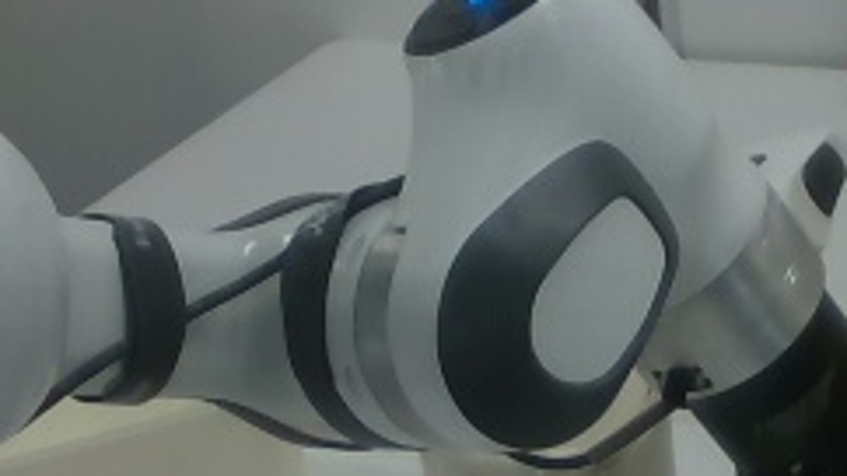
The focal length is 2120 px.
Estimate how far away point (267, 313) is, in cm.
78.7
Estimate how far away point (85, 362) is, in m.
0.74
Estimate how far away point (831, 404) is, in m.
0.85
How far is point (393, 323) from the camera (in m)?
0.73
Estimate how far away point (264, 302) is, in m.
0.79
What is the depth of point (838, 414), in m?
0.86
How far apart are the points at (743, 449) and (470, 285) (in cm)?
19.0
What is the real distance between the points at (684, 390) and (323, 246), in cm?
15.7
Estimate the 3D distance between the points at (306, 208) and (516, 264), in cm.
12.9
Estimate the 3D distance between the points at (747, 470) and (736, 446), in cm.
2.0
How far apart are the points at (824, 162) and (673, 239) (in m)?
0.12
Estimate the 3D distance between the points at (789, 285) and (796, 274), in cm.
0.6
